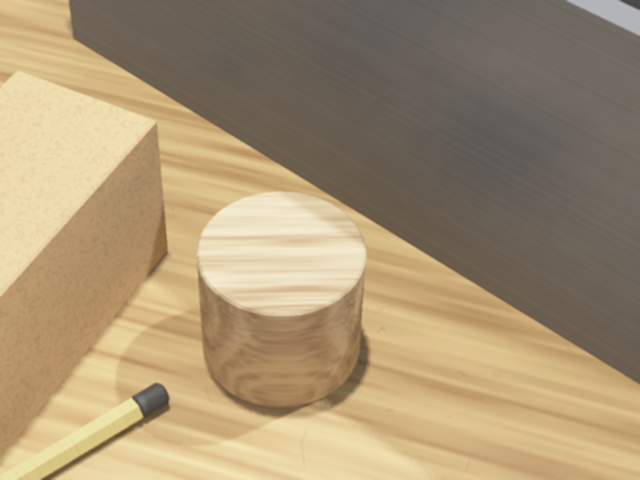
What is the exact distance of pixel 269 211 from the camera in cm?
39.5

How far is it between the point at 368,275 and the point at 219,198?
2.42 inches

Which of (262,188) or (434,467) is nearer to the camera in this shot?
(434,467)

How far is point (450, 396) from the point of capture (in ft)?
1.33

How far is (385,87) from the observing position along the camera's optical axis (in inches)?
16.15

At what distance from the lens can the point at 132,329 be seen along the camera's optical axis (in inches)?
16.51

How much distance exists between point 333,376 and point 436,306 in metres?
0.05

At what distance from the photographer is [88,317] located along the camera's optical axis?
40.5 centimetres

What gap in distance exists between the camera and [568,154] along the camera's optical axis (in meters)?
0.37

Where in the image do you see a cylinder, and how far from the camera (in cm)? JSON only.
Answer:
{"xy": [281, 297], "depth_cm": 37.2}

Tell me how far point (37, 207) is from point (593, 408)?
0.17 metres

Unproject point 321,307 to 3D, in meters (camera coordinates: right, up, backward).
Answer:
(0.000, -0.019, -0.371)

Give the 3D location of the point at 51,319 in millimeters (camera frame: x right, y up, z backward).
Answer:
(-77, -23, -383)

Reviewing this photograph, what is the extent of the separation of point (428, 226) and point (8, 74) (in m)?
0.18

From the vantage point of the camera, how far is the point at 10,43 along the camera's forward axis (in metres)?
0.52

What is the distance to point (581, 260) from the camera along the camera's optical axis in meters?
0.40

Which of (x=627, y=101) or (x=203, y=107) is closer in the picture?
(x=627, y=101)

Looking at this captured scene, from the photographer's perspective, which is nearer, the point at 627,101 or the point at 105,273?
the point at 627,101
